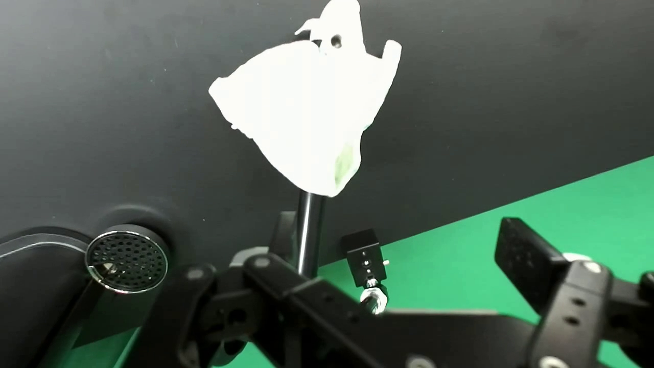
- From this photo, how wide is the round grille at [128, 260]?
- Something like 8.9 centimeters.
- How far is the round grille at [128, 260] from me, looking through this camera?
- That's 44.1 centimeters.
